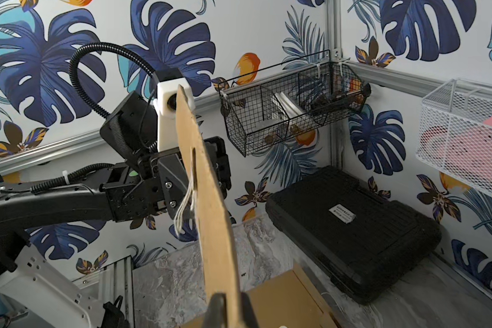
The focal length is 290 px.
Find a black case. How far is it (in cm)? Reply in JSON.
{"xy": [365, 252], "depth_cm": 66.8}
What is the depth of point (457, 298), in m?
0.623
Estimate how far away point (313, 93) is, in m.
0.874
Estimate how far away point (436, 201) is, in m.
0.714
